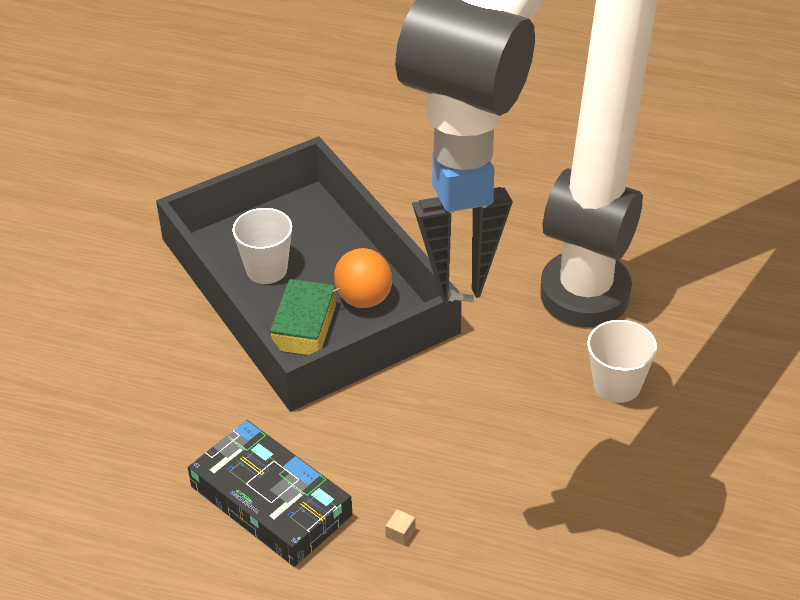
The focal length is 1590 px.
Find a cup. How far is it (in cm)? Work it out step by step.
Position in the image: (622, 354)
Edges: (622, 320), (622, 402)
Span in pixels = 402 − 320 = 82 px
Actual span ≈ 10.5 cm
Distance from the camera = focal length × actual span ÷ span in pixels = 1590 × 10.5 ÷ 82 = 203.6 cm
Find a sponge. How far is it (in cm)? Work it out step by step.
Position in the image: (303, 316)
Edges: (278, 308), (328, 324)
Span in pixels = √((328 − 278)² + (324 − 308)²) = 52 px
Actual span ≈ 7.0 cm
Distance from the camera = focal length × actual span ÷ span in pixels = 1590 × 7.0 ÷ 52 = 214.0 cm
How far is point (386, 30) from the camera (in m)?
2.601
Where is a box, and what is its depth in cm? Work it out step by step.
Position in the image: (270, 492)
Edges: (213, 446), (328, 536)
Span in pixels = √((328 − 213)² + (536 − 446)²) = 146 px
Actual span ≈ 18.5 cm
Distance from the camera = focal length × actual span ÷ span in pixels = 1590 × 18.5 ÷ 146 = 201.5 cm
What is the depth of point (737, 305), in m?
2.150
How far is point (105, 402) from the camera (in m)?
2.046
